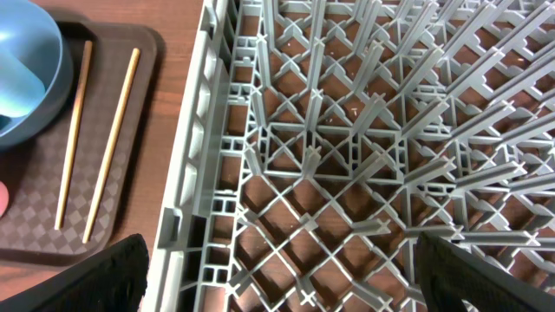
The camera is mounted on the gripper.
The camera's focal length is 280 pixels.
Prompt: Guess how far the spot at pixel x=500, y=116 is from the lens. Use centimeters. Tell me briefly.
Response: Around 24.1 centimetres.

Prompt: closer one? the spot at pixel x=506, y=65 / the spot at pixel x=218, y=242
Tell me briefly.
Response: It looks like the spot at pixel x=218, y=242 is nearer.

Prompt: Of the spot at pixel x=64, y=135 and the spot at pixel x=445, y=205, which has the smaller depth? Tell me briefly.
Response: The spot at pixel x=445, y=205, by the look of it.

